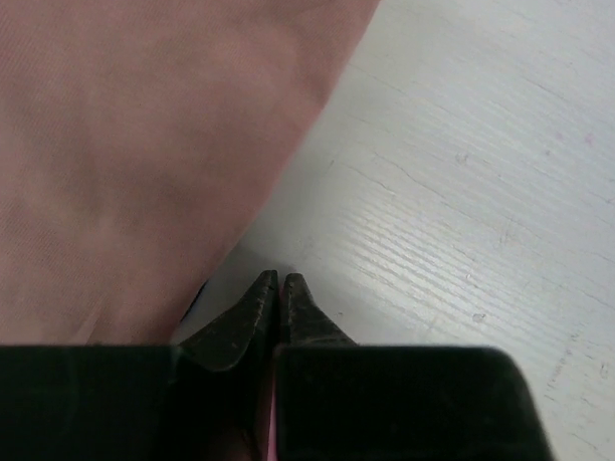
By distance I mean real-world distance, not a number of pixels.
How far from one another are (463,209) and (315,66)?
3.06 inches

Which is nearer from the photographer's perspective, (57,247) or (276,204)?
(57,247)

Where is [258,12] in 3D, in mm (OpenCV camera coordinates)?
(-13, -59, 108)

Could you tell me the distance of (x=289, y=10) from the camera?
0.109 m

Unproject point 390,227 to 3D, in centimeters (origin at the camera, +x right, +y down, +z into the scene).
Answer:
(3.2, -0.1, 15.1)

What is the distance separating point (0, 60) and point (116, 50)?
0.028 m

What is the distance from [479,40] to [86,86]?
0.451 feet

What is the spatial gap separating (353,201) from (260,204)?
4.1cm

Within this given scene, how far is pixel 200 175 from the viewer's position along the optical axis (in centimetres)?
11.7

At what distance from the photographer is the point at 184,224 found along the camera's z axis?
0.385 feet

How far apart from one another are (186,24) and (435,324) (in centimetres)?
13.1

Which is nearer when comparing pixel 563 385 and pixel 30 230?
pixel 30 230

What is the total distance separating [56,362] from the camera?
0.033m

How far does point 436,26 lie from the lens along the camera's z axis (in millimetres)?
152

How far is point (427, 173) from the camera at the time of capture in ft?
0.497

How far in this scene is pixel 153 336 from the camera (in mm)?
118

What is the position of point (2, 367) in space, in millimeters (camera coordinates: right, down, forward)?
(-26, 12, 33)

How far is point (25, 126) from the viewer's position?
0.102 metres

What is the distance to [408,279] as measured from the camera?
151mm

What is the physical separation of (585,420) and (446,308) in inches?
2.65
